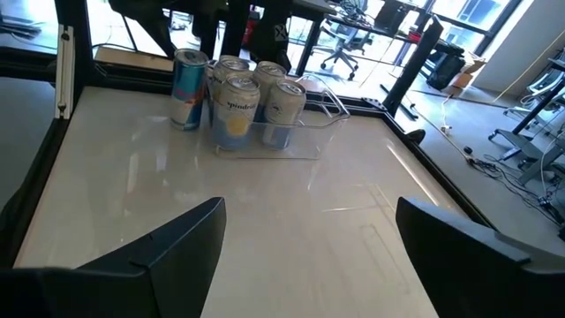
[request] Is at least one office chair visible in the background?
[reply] Yes, at least one office chair is visible in the background.
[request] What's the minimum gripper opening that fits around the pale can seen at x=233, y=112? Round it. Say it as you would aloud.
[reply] seven centimetres
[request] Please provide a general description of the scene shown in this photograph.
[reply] The photograph shows a glossy, light-coloured work surface bordered by a dark frame, with two black gripper fingers in the foreground. Toward the far side of the surface, a clear container holds several pale cans, and a blue can with red and silver areas stands beside it. Beyond the surface is a bright room with large windows, office chairs, desks and cables on the floor.
